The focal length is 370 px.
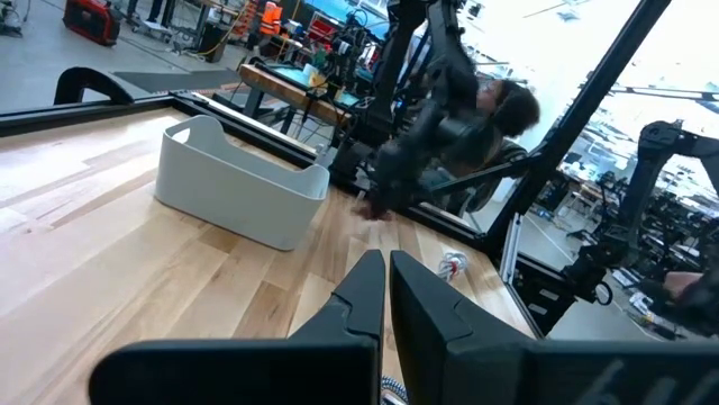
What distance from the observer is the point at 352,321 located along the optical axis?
6.5 centimetres

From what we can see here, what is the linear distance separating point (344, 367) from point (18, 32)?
4.410 meters

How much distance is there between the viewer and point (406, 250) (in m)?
0.628

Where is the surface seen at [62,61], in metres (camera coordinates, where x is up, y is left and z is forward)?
(1.149, 2.396, 2.877)

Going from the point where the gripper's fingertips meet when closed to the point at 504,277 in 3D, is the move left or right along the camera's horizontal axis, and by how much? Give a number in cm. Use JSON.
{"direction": "right", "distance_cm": 27.3}

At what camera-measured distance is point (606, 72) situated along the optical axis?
68.0 cm

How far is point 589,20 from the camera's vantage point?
3.662m

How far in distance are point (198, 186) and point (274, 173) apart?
146 millimetres

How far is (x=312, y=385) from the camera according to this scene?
0.035 metres

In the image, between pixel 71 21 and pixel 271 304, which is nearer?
pixel 271 304

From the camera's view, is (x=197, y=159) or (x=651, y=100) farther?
(x=651, y=100)

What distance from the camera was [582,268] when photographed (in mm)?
825

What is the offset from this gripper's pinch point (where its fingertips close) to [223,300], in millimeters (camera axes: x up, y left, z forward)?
(-71, 140, 231)

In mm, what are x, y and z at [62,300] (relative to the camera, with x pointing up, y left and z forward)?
(-71, 223, 268)

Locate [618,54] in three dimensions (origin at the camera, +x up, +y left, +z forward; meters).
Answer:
(0.280, -0.479, 0.670)

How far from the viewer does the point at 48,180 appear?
1.237 ft

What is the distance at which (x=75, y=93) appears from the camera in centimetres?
56.0

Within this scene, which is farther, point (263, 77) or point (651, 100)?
point (651, 100)

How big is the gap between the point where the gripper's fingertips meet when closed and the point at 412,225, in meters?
0.655

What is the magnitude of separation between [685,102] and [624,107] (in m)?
0.486

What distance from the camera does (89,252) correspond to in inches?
12.54

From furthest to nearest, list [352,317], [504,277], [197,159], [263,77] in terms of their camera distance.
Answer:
[263,77]
[504,277]
[197,159]
[352,317]

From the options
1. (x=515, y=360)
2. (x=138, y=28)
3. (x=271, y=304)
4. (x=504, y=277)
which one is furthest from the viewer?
(x=138, y=28)

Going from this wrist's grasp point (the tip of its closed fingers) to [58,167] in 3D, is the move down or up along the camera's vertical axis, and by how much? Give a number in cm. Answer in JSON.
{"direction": "up", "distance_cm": 6.2}

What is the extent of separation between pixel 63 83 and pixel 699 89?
4.691m

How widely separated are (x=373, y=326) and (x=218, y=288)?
32.6 cm

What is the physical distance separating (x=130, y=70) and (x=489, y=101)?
3838 mm
